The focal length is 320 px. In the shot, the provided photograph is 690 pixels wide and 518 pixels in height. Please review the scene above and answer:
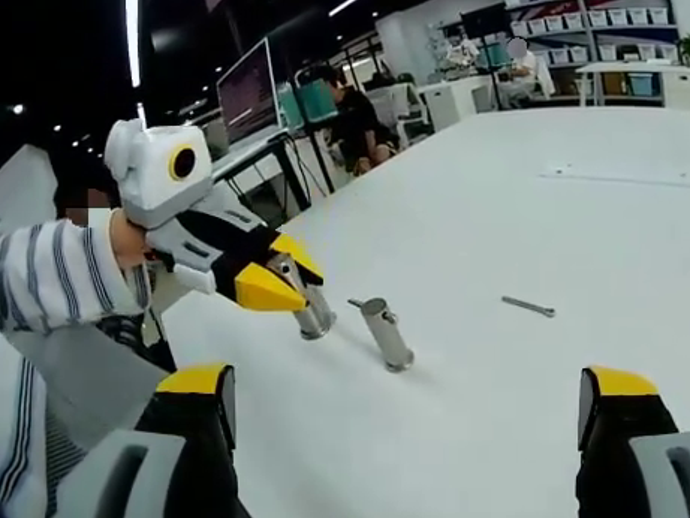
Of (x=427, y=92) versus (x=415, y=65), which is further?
(x=415, y=65)

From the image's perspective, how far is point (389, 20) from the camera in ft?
15.171

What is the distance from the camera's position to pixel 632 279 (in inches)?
7.76

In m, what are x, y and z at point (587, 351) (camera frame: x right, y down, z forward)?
(0.172, 0.073, 0.175)

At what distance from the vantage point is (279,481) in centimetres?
19.0

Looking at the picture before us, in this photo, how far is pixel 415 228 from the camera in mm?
440

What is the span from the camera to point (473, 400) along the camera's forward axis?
7.58 inches

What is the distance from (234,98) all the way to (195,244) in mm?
769

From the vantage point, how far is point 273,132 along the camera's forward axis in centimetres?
71.0

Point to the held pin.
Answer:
(312,313)

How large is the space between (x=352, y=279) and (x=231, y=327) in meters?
0.175

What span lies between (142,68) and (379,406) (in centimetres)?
495.4

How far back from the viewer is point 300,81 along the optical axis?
68.86 inches

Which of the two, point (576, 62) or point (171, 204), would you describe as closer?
point (171, 204)

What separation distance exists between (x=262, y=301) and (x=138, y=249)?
131 mm

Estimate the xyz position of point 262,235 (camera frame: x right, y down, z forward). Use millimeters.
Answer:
(-63, -17, 238)

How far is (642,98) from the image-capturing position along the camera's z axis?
257.4 centimetres

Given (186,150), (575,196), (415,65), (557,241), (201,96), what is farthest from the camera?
(415,65)
